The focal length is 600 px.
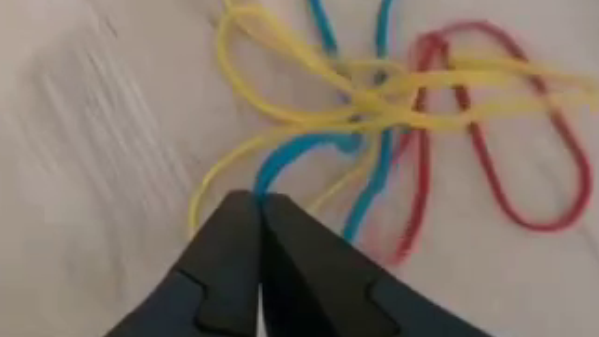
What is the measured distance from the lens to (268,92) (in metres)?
0.190

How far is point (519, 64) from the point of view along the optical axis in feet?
0.650

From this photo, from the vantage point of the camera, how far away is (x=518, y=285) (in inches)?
7.81

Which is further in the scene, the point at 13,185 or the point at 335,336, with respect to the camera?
the point at 13,185

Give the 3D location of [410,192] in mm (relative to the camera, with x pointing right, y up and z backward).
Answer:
(33, -7, -194)

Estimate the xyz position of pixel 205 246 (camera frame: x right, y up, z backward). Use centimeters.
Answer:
(-1.3, -1.1, -8.2)

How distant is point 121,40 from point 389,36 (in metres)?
0.085

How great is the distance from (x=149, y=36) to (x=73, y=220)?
6.3cm

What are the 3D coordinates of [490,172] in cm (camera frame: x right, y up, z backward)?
(5.7, -0.1, -19.7)

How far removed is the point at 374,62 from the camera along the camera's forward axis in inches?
7.64

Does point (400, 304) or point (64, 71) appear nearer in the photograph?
point (400, 304)

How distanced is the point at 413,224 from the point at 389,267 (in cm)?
1.5

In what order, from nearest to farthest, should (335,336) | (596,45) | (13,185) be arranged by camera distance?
(335,336) < (13,185) < (596,45)

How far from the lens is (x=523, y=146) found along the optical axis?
7.83 inches

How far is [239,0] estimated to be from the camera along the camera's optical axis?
7.45 inches

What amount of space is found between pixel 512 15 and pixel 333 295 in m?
0.156

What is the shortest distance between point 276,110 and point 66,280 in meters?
0.084

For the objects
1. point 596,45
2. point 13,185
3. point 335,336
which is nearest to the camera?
point 335,336

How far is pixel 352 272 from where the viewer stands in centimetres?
7.8

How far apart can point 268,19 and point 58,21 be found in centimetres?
6.8

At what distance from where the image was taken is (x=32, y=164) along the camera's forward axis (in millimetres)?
180

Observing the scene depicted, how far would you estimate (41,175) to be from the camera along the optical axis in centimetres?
18.0

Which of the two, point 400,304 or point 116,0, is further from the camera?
point 116,0
